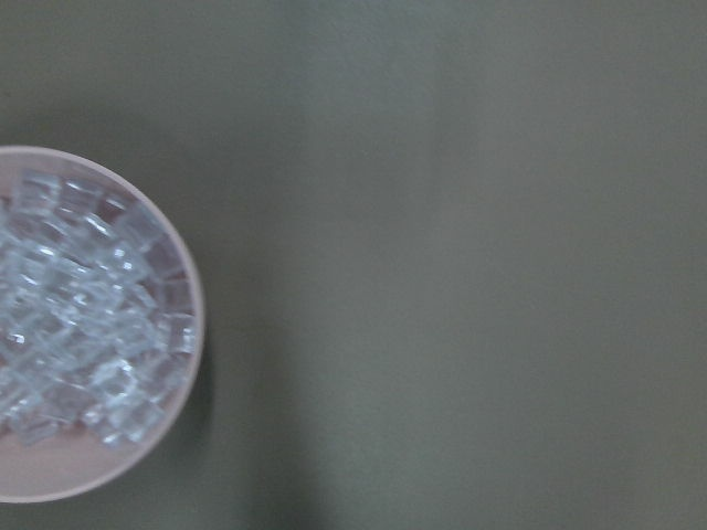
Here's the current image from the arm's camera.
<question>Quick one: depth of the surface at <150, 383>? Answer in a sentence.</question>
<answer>From the lens, the surface at <150, 383> is about 31.9 centimeters away.</answer>
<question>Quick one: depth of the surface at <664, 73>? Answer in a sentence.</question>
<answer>From the lens, the surface at <664, 73> is about 38.4 centimeters away.</answer>
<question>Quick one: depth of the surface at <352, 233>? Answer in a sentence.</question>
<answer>From the lens, the surface at <352, 233> is about 38.2 centimeters away.</answer>
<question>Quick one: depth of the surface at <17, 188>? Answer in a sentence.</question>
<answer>From the lens, the surface at <17, 188> is about 31.1 centimeters away.</answer>
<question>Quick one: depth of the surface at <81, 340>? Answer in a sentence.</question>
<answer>From the lens, the surface at <81, 340> is about 31.8 centimeters away.</answer>
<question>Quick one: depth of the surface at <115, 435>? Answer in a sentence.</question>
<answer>From the lens, the surface at <115, 435> is about 31.6 centimeters away.</answer>
